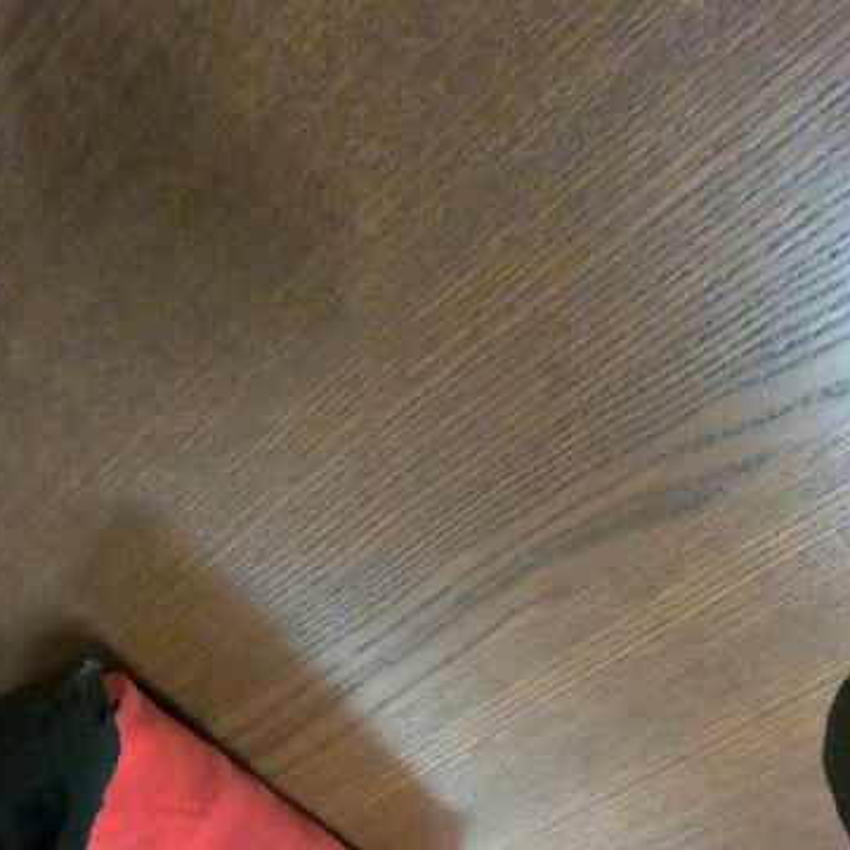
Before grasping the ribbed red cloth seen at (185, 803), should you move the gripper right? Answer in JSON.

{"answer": false}

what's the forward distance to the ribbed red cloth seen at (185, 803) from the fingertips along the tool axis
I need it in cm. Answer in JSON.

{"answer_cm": 8.9}

